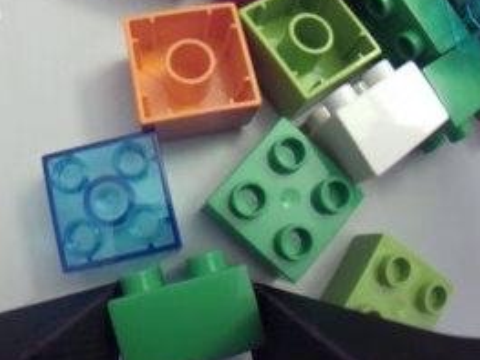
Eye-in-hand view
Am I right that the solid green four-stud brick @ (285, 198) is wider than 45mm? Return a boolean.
False

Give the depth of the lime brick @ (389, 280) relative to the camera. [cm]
About 9.9cm

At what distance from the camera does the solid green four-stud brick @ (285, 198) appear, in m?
About 0.104m

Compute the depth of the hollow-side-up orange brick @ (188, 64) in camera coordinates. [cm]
About 11.2cm

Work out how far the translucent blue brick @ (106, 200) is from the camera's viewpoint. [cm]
About 10.3cm

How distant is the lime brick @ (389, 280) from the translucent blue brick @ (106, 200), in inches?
About 3.1in

